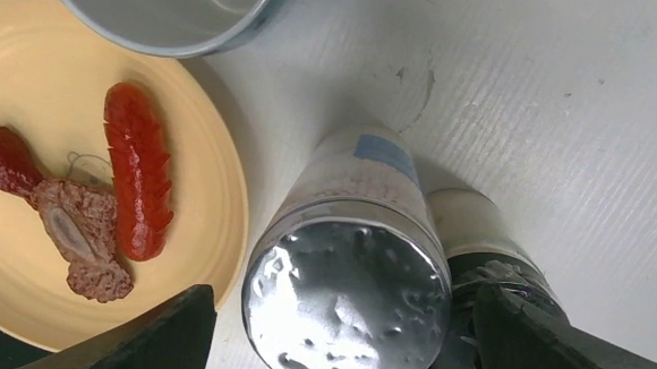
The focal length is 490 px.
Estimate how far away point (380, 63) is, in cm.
24.9
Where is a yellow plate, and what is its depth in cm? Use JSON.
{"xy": [2, 63], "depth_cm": 25.0}
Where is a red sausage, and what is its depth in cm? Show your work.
Pixel: (133, 126)
Opposite edges: (130, 83), (150, 258)
Span in pixels = √((150 − 130)² + (258 − 83)²) = 176 px
True span ≈ 9.3 cm
Distance = focal length × true span / span in pixels = 490 × 9.3 / 176 = 25.9 cm
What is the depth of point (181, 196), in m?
0.275
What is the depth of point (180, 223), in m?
0.281
